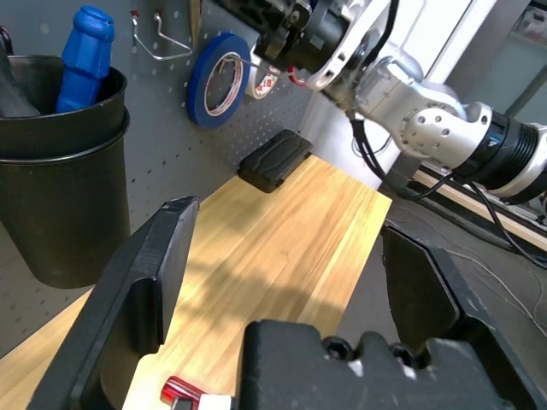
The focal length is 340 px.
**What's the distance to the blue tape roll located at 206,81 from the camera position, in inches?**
14.6

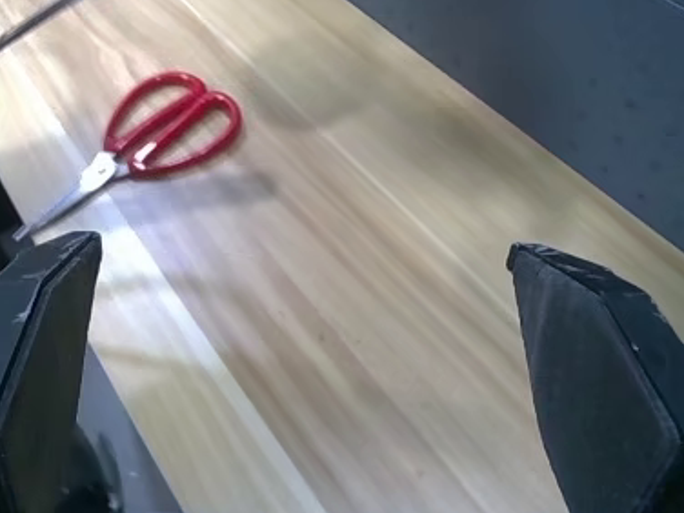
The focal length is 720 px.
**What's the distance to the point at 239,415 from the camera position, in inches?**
14.2

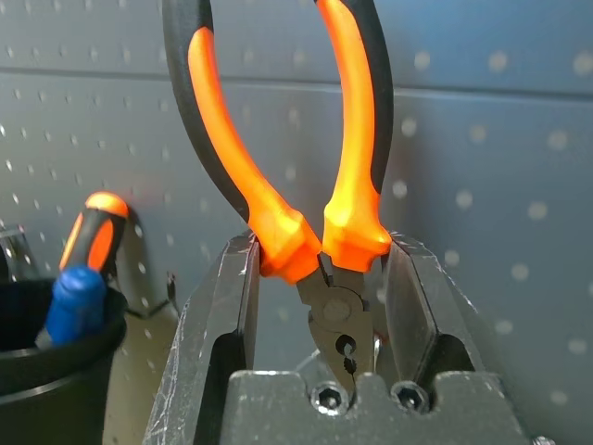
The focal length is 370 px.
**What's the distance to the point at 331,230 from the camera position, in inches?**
4.0

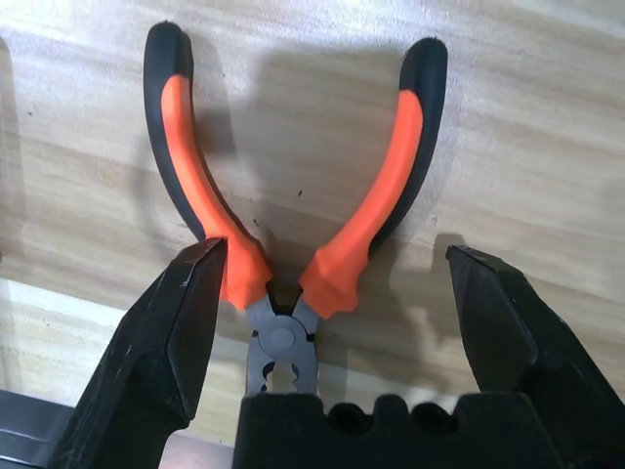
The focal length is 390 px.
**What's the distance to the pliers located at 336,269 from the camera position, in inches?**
4.9

